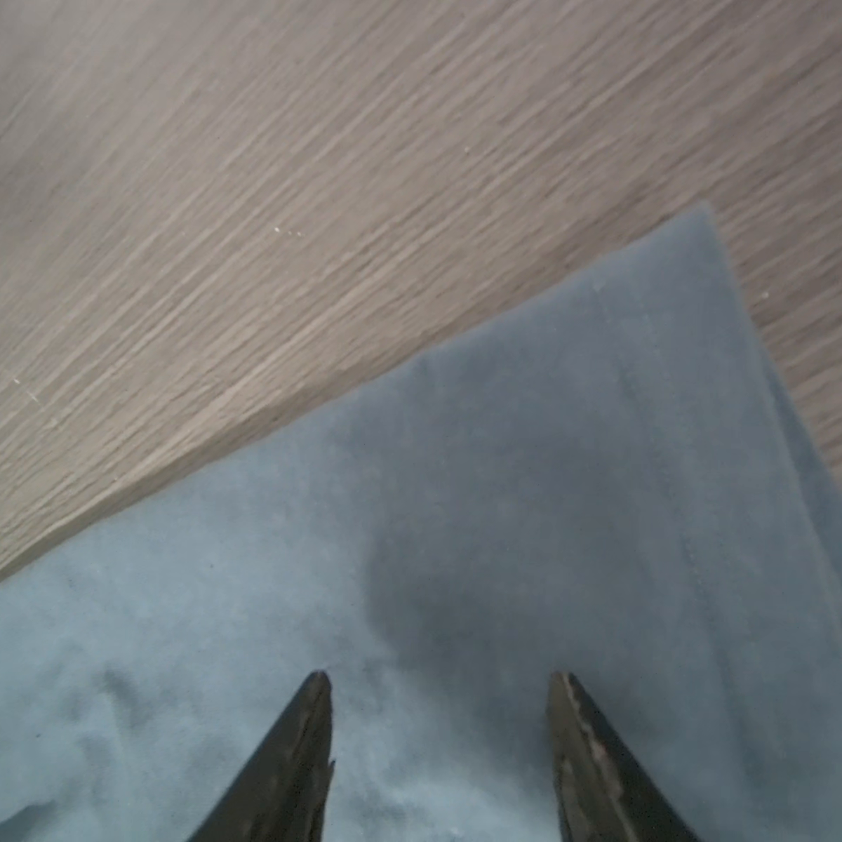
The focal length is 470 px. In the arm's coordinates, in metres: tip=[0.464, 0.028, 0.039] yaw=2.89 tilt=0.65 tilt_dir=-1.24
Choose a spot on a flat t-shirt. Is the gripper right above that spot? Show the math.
Flat t-shirt: pixel (529, 473)
Spot straight below the gripper: (471, 655)
Offset right in the image ≈ 0.014 m
Offset up in the image ≈ 0.041 m
Image right, in the arm's axes = (cos(yaw), sin(yaw)) = (cos(2.89), sin(2.89)) = (-0.969, 0.249)
Image up, in the arm's axes = (-sin(yaw), cos(yaw)) = (-0.249, -0.969)
Move = offset right × image right + offset up × image up = 0.014 × (-0.969, 0.249) + 0.041 × (-0.249, -0.969) = (-0.024, -0.036) m
New position = tip + move = (0.464, 0.028) + (-0.024, -0.036) = (0.440, -0.008) m
Distance to move = √((-0.024)² + (-0.036)²) = 0.043 m
Lined up (within 0.02 m)? 0.043 ≥ 0.02, so no
